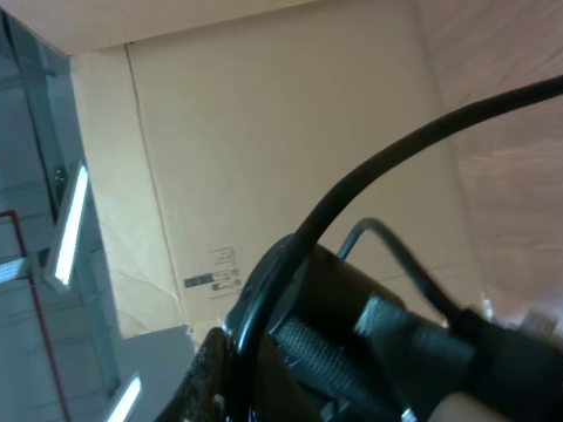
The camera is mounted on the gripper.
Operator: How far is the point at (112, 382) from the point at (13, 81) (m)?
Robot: Approximately 2.57 meters
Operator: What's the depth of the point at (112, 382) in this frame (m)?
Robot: Approximately 2.89 meters
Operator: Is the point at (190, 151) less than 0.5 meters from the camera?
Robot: No
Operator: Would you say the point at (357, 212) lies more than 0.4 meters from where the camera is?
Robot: Yes
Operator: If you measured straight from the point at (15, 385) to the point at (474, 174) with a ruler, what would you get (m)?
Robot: Approximately 2.90 meters
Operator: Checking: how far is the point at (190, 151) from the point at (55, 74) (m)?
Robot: Approximately 3.04 meters
